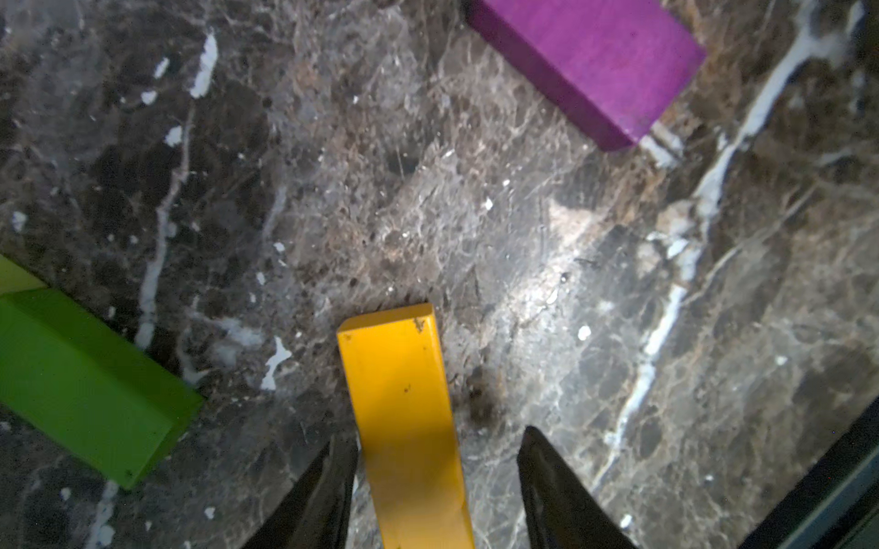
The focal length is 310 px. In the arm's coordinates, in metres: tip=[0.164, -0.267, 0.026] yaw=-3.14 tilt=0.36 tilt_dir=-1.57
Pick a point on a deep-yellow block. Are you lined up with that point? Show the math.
Deep-yellow block: at (405, 404)
Where the gripper would land: (432, 440)
Error right in the picture: about -0.008 m
Error up in the picture: about 0.012 m
Picture right, in the arm's axes = (cos(yaw), sin(yaw)) = (cos(-3.14), sin(-3.14)) = (-1.000, -0.002)
Picture up, in the arm's axes = (-sin(yaw), cos(yaw)) = (0.002, -1.000)
Move = error right * picture right + error up * picture up = -0.008 * (-1.000, -0.002) + 0.012 * (0.002, -1.000) = (0.008, -0.012) m
Target = tip + move = (0.164, -0.267) + (0.008, -0.012) = (0.172, -0.279) m
Distance to move = sqrt(0.008^2 + (-0.012)^2) = 0.014 m
Lined up (within 0.02 m)? 0.014 < 0.02, so yes
